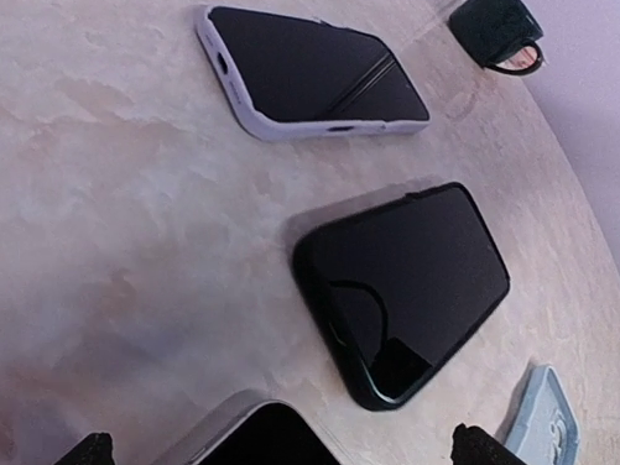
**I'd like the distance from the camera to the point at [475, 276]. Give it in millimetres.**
220 mm

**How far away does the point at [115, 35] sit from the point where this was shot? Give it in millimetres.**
147 mm

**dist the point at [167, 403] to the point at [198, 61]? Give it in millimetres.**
133 mm

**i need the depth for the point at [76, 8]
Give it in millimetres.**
139 mm

